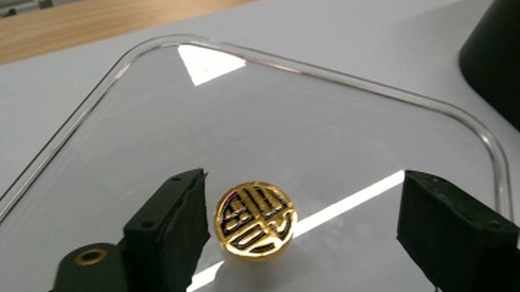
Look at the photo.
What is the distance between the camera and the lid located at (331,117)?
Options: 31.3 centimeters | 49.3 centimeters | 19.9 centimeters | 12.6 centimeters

19.9 centimeters

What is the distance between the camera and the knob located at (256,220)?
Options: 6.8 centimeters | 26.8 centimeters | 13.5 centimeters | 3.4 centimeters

13.5 centimeters

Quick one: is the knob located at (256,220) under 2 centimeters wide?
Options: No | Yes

No

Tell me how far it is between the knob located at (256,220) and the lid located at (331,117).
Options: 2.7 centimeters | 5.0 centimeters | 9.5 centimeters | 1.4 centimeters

9.5 centimeters

